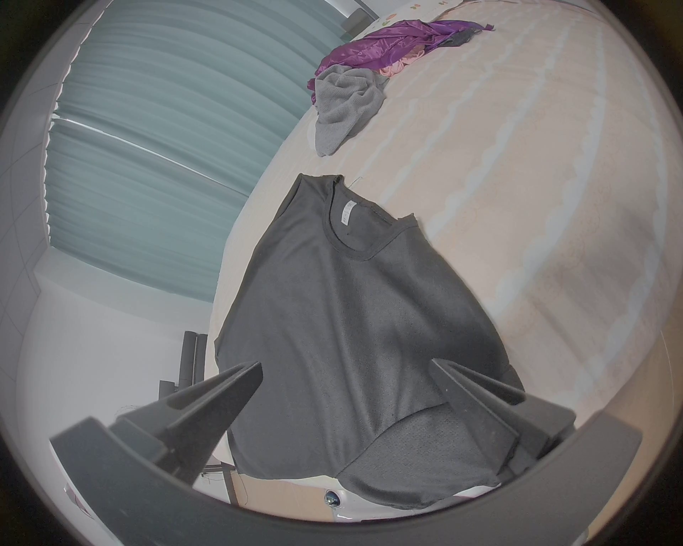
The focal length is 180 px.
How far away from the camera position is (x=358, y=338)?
16.1 cm

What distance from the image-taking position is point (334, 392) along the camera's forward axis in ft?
0.516

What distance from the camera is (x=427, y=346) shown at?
0.114 meters

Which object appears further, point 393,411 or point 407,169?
point 407,169

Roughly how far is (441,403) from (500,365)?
1.66 inches

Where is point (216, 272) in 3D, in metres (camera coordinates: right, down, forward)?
(-1.465, -0.013, 1.923)

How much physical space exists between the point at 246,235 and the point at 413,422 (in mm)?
801

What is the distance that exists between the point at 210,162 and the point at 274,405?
1703 millimetres

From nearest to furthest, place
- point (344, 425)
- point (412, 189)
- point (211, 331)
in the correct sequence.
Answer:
point (344, 425) → point (412, 189) → point (211, 331)

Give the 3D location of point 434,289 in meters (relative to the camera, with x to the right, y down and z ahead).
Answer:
(0.067, 0.012, 0.122)

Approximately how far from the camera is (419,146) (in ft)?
0.592

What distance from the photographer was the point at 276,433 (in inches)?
7.68

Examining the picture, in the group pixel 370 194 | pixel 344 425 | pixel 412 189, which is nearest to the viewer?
pixel 344 425

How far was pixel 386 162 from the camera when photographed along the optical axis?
21.5 cm

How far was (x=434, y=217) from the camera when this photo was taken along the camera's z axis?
147 millimetres

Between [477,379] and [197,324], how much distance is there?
9.230 ft

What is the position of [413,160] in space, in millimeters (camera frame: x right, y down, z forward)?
(83, -128, 182)

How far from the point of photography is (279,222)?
0.389 metres

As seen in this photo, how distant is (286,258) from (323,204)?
0.111 meters

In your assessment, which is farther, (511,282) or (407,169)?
(407,169)

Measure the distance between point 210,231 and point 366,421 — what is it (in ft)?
6.580

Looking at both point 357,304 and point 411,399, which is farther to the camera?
point 357,304

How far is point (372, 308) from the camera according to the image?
0.160m
